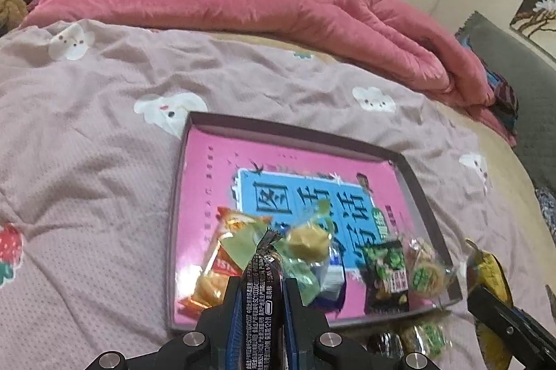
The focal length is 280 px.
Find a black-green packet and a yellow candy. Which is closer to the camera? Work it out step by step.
Black-green packet: pixel (386, 275), depth ≈ 23.8 cm
Yellow candy: pixel (307, 243), depth ≈ 20.3 cm
Compare the depths: 20.3 < 23.8
Answer: yellow candy
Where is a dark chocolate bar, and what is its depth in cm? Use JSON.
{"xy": [261, 324], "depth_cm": 10.5}
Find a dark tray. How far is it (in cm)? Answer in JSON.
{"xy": [180, 221], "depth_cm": 23.4}
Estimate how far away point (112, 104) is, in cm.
28.0
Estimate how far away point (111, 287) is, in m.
0.180
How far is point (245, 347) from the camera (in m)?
0.105
